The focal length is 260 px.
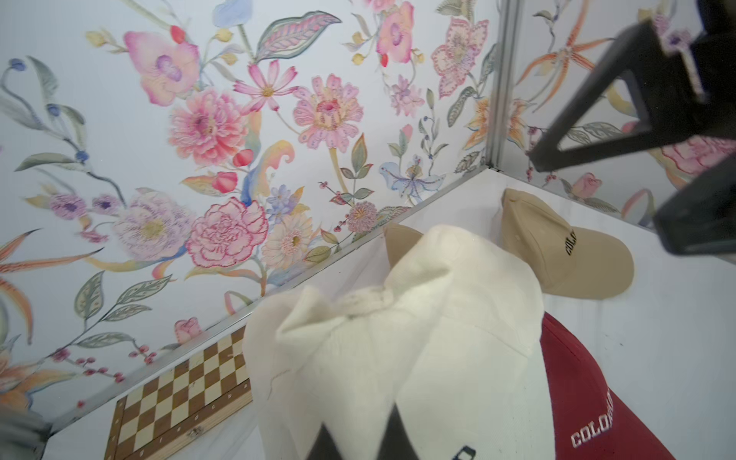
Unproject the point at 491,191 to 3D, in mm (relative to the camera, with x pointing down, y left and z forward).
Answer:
(-82, -344, 699)

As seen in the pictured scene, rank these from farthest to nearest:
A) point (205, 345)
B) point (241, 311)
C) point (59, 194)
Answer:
point (241, 311) → point (205, 345) → point (59, 194)

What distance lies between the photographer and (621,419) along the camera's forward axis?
0.30 m

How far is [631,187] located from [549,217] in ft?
0.92

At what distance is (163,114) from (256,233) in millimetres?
240

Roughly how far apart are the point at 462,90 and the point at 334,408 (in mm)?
752

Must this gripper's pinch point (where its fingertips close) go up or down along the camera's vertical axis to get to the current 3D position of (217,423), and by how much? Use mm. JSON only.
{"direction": "down", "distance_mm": 241}

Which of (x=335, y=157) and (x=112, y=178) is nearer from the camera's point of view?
(x=112, y=178)

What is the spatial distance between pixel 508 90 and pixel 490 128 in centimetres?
10.4

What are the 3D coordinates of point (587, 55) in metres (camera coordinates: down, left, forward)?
(-0.332, -0.469, 0.541)

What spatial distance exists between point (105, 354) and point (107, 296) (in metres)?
0.12

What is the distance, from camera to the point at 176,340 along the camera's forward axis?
53.9cm

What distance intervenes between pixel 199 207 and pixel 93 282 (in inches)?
7.73

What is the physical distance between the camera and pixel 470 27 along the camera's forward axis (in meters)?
0.60

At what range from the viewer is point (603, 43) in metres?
0.51

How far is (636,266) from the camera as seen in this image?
46.4cm

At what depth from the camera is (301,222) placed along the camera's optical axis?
0.58 meters

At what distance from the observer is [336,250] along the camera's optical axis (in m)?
0.66

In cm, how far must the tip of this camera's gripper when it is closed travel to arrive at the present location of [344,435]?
3.4

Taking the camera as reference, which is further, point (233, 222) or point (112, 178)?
point (233, 222)

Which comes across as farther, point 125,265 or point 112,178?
point 125,265

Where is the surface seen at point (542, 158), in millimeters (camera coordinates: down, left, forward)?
(-37, -106, 153)

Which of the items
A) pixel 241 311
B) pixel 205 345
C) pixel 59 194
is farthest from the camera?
pixel 241 311

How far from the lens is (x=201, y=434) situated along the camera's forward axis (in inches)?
15.56

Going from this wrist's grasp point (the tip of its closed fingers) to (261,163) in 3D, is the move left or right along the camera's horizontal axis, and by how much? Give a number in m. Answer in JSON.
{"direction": "left", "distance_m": 0.193}

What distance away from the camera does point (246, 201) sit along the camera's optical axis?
1.632ft

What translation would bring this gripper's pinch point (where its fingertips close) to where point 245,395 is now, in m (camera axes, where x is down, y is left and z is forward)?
(0.200, 0.187, 0.308)
